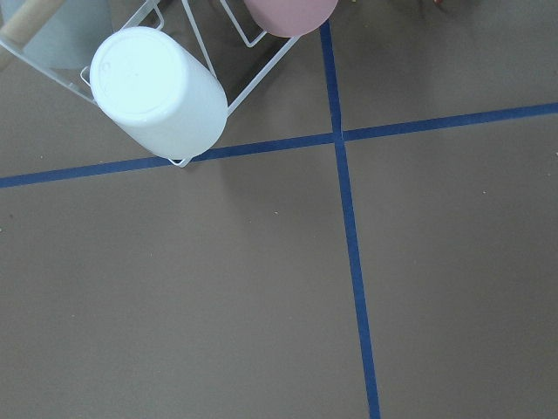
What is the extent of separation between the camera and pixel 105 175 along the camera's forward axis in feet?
1.29

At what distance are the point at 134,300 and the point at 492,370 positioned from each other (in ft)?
1.12

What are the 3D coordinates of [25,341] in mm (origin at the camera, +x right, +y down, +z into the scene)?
(-249, 127, 396)

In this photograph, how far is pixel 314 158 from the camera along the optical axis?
383mm

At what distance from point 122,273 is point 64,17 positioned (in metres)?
0.23

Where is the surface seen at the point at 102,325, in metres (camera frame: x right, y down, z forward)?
(-0.171, 0.110, 0.392)

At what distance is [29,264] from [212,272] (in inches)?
7.16

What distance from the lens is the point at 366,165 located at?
1.249 ft

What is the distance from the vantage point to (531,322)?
0.37m

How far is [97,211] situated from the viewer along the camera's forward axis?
394mm

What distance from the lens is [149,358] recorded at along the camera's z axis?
0.39 m

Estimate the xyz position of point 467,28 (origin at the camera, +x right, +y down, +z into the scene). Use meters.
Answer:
(0.175, -0.171, 0.377)

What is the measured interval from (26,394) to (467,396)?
1.387ft

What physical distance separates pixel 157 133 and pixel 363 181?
8.06 inches

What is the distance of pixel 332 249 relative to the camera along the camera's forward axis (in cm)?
38.1

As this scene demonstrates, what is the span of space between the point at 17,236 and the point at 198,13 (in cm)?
28.1

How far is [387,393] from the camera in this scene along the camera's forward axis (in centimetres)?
37.7

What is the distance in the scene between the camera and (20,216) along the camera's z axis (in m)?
0.40
